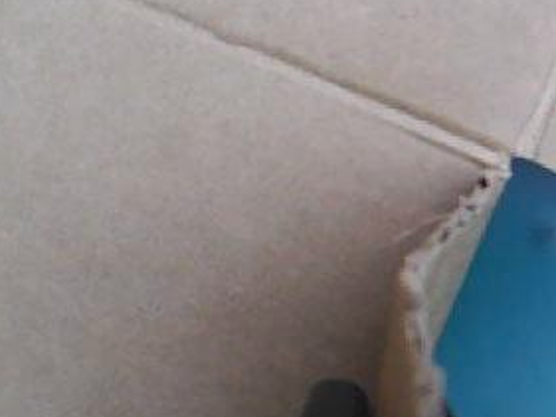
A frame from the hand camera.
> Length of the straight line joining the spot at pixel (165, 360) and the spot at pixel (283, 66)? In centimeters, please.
Best guess: 5.7 centimeters.
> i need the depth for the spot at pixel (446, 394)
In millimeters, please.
It's roughly 170 millimeters from the lens.
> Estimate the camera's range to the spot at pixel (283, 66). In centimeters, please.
About 16.3 centimeters.
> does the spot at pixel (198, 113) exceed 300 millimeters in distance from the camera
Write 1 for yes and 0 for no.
0
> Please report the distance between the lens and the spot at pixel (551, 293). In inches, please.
About 6.4 inches from the camera.
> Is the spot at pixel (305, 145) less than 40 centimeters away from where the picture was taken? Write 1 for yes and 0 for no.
1
